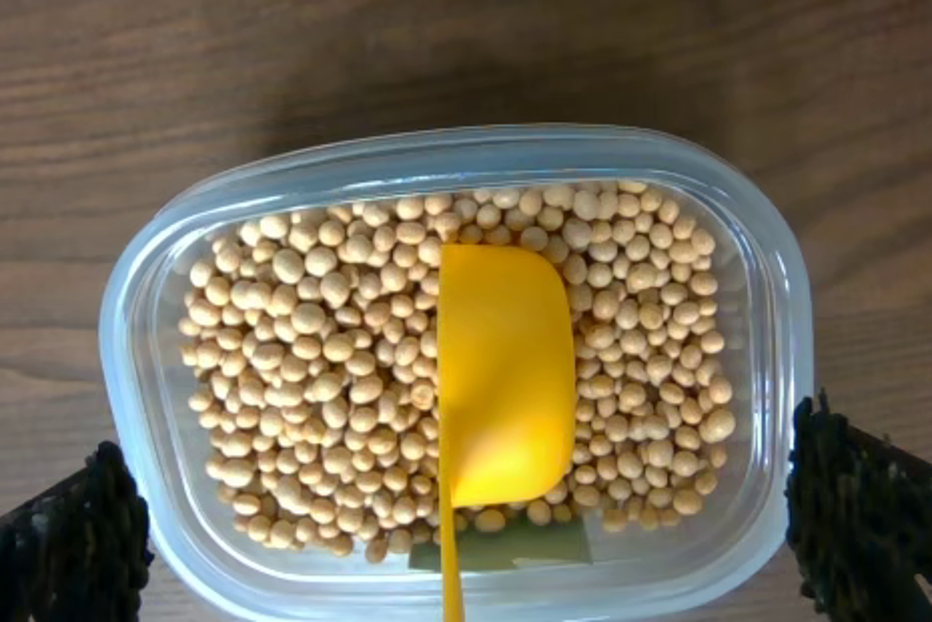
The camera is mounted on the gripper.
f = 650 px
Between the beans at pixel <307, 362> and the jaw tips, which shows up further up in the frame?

the beans at pixel <307, 362>

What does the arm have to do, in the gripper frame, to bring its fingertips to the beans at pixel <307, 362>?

3.4 cm to the left, 2.0 cm down, 6.5 cm forward

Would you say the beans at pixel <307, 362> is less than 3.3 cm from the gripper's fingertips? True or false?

false

